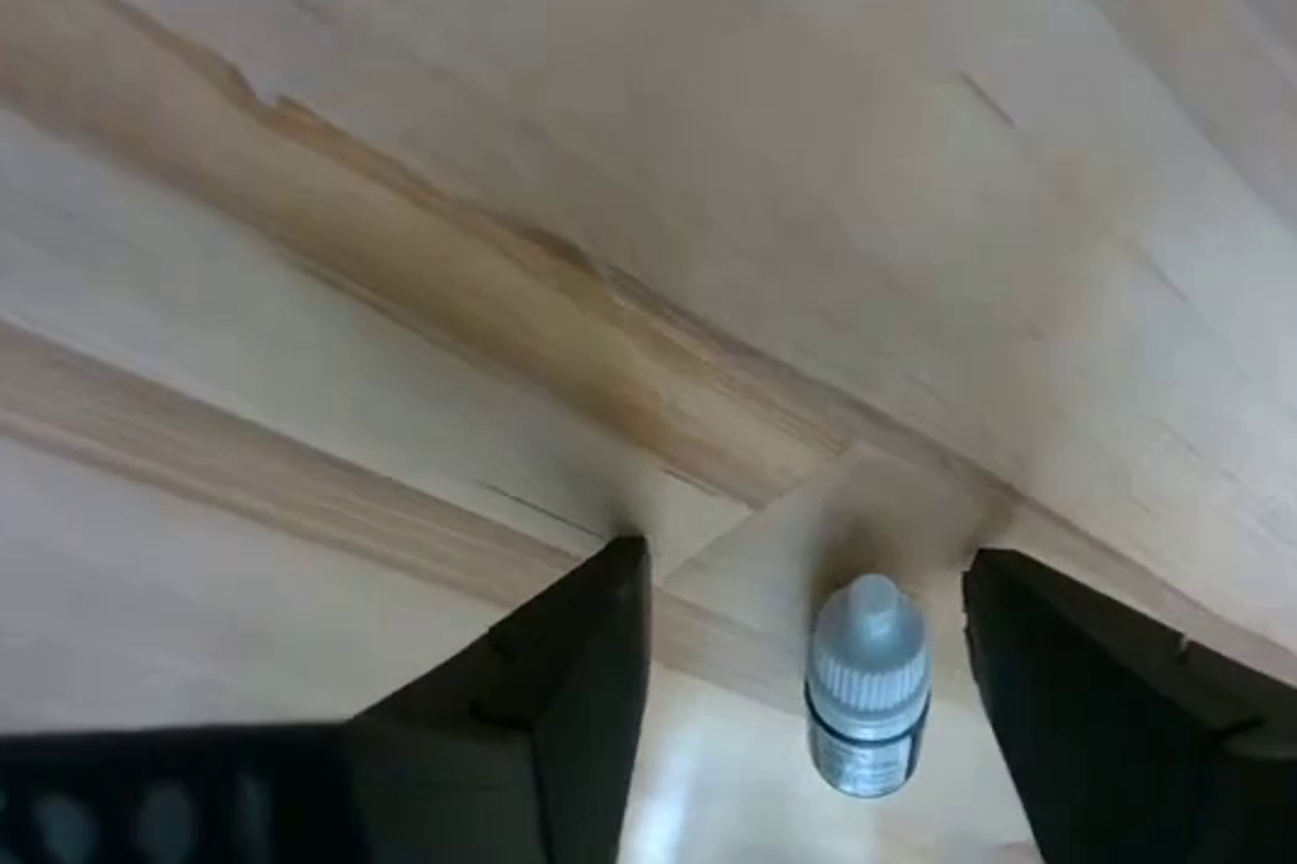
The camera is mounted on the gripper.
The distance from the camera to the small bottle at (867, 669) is ten centimetres.
